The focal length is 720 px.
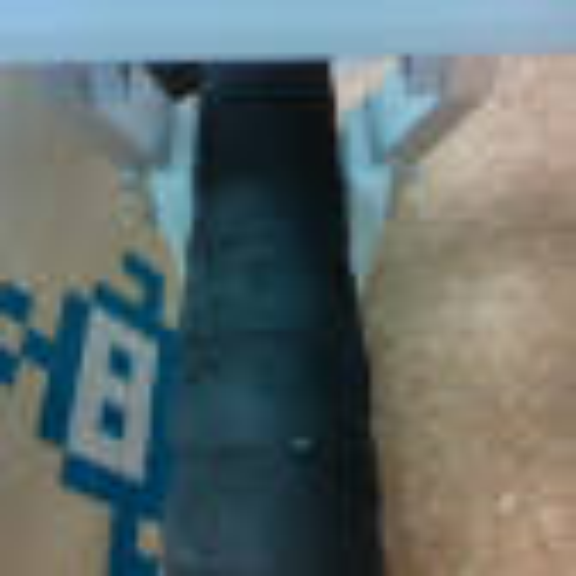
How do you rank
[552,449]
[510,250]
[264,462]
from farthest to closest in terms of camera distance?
[510,250], [552,449], [264,462]

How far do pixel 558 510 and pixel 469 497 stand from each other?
26 mm

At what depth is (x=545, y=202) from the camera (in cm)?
27.3

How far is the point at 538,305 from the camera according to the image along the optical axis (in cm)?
25.1

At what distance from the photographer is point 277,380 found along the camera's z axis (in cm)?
12.2

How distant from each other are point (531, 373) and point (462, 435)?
30 mm

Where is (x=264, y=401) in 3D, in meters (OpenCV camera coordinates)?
(-0.005, 0.019, 0.119)

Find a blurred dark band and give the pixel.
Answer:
[284,360]

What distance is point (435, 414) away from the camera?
0.249 metres

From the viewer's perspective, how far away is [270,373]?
0.122 m

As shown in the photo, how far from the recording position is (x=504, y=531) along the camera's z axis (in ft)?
0.716

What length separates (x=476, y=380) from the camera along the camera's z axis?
0.812 feet

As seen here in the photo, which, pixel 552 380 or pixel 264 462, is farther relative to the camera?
pixel 552 380

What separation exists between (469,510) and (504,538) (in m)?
0.013

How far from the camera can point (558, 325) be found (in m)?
0.244

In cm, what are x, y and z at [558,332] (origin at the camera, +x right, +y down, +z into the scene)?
(8.8, 1.5, 24.3)
